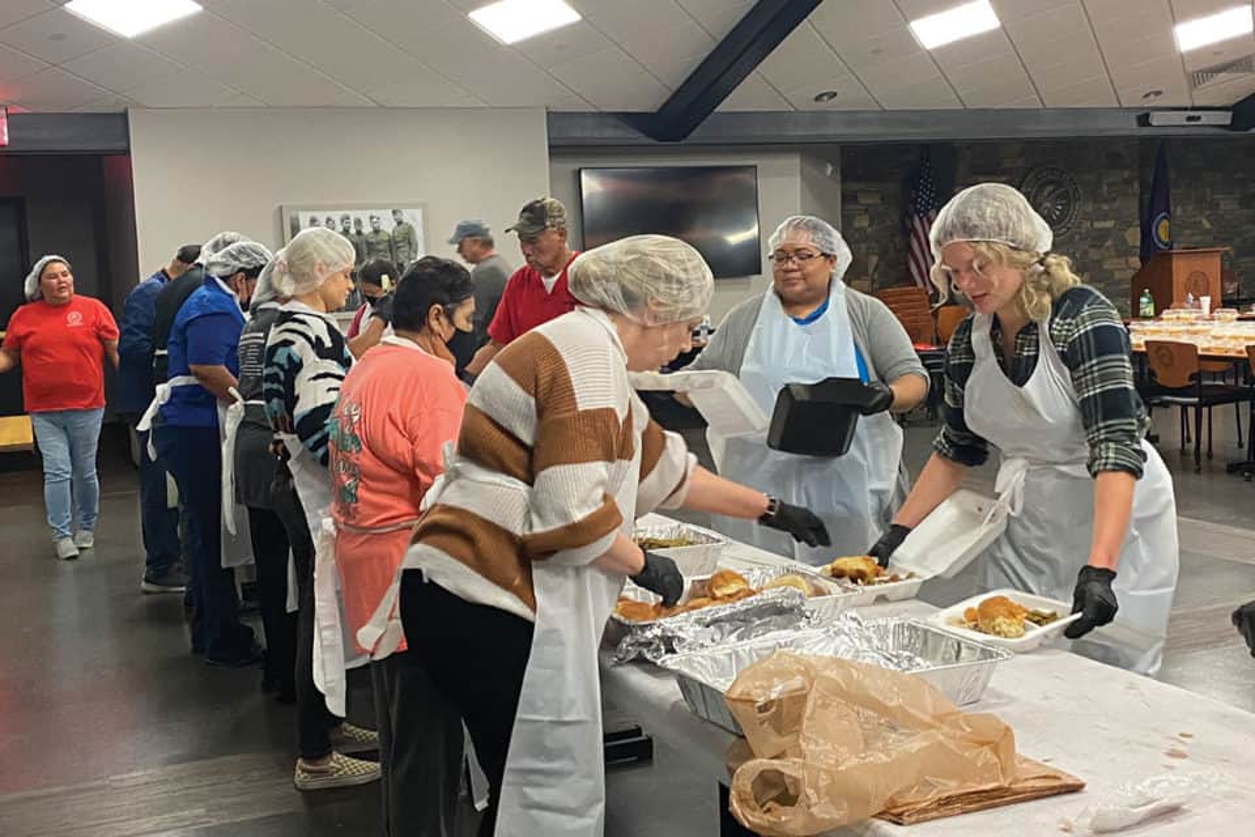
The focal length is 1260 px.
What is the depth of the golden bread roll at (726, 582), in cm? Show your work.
Edge pixels: (706, 587), (748, 582)
Physical size ≈ 7.7 cm
Size in the image = √((748 - 706)² + (587 - 582)²) = 42 px
Distance from the camera = focal length × physical size / size in the image = 1260 × 7.7 / 42 = 231.0 cm
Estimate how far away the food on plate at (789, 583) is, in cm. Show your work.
Edge pixels: (765, 584), (816, 593)
Physical size ≈ 9.3 cm
Size in the image = √((816 - 765)² + (593 - 584)²) = 52 px
Distance from the camera = focal length × physical size / size in the image = 1260 × 9.3 / 52 = 225.3 cm
